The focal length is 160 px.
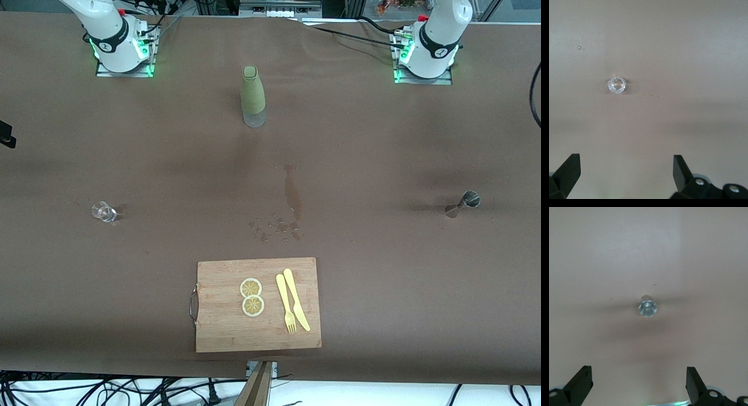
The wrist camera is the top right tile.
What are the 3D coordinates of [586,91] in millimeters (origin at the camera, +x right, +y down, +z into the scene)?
(-209, -28, 528)

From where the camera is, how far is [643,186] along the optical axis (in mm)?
607

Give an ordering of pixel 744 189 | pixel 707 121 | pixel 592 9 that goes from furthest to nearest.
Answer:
pixel 707 121, pixel 592 9, pixel 744 189

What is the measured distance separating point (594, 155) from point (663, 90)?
1.126 ft

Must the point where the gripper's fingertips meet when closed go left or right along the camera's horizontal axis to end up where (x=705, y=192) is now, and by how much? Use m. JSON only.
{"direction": "right", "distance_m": 0.055}

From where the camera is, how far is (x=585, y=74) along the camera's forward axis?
51.7cm

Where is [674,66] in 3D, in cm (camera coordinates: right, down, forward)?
(8.4, -10.6, 52.3)

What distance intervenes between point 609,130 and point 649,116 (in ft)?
0.491

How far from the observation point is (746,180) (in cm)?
61.6

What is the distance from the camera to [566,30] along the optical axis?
0.487 meters

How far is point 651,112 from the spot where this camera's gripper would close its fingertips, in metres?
0.390

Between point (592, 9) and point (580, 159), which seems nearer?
point (592, 9)

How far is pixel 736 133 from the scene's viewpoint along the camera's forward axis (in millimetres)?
576

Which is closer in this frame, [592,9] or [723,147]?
[592,9]

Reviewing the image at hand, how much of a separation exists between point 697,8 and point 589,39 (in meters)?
0.345

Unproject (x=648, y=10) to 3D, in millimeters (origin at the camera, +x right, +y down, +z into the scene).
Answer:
(0, -271, 486)

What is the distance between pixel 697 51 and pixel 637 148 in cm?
38.6

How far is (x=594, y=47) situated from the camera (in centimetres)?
50.1

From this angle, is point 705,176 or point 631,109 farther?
point 705,176

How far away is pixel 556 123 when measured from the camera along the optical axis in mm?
547

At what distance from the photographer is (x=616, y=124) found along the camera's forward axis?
55.4 centimetres

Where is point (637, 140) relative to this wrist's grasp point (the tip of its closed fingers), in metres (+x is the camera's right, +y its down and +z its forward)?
(-0.017, 0.087, 0.407)

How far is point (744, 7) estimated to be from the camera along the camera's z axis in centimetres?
49.5

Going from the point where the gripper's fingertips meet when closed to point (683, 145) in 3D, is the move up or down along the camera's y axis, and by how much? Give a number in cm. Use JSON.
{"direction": "down", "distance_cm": 10.5}

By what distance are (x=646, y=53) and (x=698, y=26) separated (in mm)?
178

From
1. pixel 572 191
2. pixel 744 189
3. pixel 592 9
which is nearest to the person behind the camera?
pixel 744 189

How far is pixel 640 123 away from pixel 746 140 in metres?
0.381
